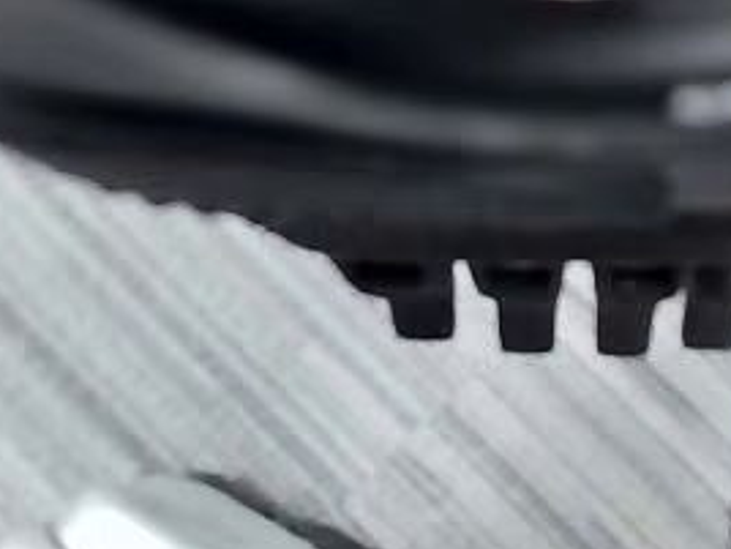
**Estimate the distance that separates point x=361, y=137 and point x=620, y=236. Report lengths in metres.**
0.028 m

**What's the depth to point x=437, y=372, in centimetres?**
58.1 cm

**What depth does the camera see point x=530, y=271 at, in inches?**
3.9 in

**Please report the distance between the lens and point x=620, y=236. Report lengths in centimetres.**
6.8 cm

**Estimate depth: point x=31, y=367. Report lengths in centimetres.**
59.4 cm

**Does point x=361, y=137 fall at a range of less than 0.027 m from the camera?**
no

